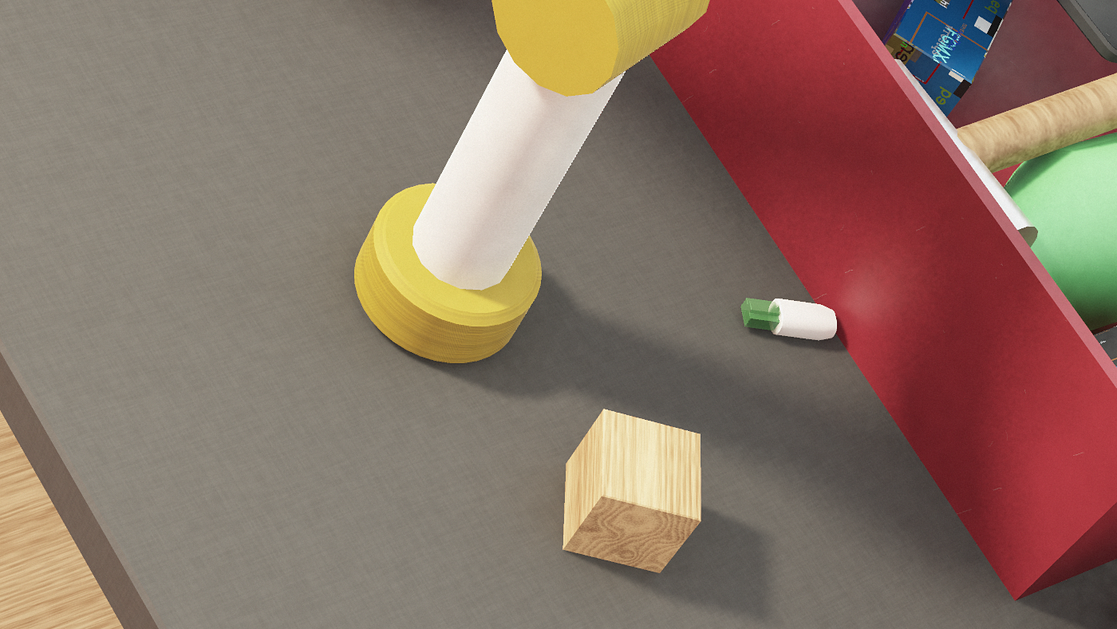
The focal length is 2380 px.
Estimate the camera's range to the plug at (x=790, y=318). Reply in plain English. About 42.5 inches.
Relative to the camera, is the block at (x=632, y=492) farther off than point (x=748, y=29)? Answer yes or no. no
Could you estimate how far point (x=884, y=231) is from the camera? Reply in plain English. Maybe 41.8 inches.
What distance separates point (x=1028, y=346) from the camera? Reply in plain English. Looks like 39.6 inches.
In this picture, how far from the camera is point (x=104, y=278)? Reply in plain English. It's roughly 38.0 inches from the lens.
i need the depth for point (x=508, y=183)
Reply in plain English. It's about 36.8 inches away.
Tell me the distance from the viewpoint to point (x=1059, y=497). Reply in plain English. Looks like 39.8 inches.
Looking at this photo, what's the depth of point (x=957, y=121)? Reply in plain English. Estimated at 48.1 inches.
